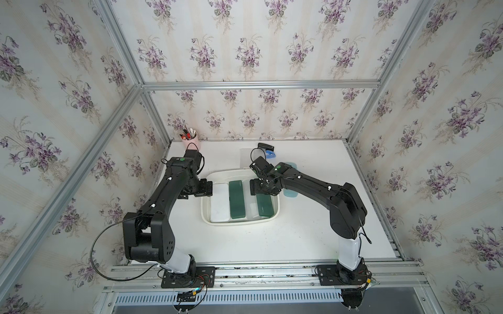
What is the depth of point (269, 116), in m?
1.15
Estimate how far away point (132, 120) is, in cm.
92.1
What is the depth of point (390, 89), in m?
0.94
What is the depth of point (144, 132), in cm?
102.0
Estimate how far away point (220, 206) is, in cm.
92.0
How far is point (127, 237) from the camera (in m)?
0.43
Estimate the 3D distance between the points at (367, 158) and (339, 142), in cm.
20.6
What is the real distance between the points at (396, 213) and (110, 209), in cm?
126.9
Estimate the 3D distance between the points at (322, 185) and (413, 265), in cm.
64.4
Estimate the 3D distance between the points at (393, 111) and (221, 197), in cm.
93.2
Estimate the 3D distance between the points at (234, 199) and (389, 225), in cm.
76.6
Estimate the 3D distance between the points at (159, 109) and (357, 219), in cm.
108.0
